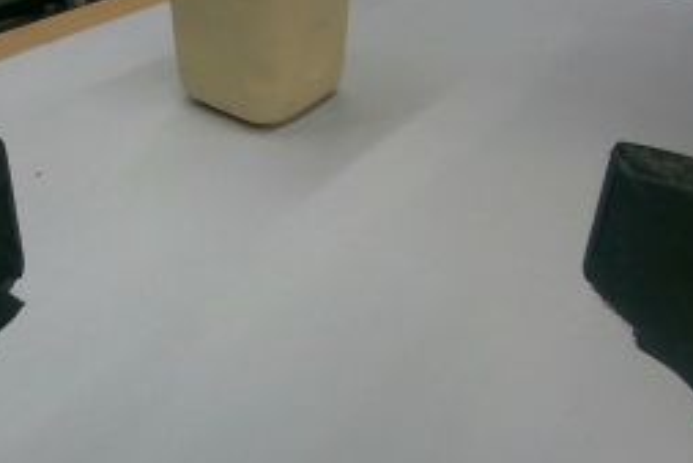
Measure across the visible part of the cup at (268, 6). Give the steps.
True size ≈ 9.7 cm
Opposite edges: (171, 6), (346, 6)
Size in the image = 346 - 171 = 175 px
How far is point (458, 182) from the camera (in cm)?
30.3
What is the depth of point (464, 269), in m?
0.253
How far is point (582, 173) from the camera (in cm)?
30.7
